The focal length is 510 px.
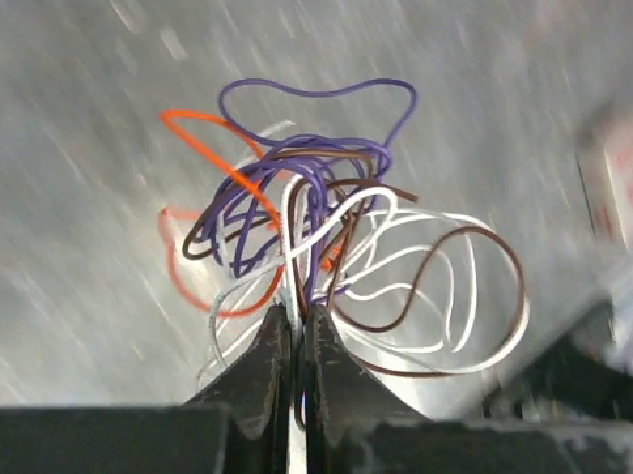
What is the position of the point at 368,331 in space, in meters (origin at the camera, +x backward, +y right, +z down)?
(-0.359, 0.036, 0.066)

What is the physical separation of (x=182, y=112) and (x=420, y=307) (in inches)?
9.05

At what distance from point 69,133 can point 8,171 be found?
0.100ft

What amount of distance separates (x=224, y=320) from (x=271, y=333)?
178 mm

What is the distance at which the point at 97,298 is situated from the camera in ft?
0.821

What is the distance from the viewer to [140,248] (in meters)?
0.257

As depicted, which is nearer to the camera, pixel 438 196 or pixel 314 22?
pixel 314 22

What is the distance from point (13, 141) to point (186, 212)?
0.084m

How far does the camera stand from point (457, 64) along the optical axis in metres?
0.351

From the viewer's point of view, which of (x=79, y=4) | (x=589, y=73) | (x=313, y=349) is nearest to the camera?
(x=313, y=349)

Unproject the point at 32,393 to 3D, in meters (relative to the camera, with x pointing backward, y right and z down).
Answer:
(-0.243, -0.138, 0.076)

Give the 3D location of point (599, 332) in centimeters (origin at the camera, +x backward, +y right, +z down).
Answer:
(-54.3, 30.0, 10.1)

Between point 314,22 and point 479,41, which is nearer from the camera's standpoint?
point 314,22

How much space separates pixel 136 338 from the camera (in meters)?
0.267

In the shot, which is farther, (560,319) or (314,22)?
(560,319)

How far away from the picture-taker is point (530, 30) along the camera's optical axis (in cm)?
38.5

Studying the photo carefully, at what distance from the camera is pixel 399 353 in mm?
384

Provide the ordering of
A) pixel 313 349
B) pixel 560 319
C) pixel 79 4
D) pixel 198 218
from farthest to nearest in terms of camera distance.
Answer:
pixel 560 319, pixel 198 218, pixel 79 4, pixel 313 349

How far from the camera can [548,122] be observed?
42.5 centimetres

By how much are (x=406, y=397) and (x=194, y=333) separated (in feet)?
0.646

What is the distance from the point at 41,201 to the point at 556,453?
241 millimetres

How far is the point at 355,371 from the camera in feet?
0.309

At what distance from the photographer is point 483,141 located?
1.263ft
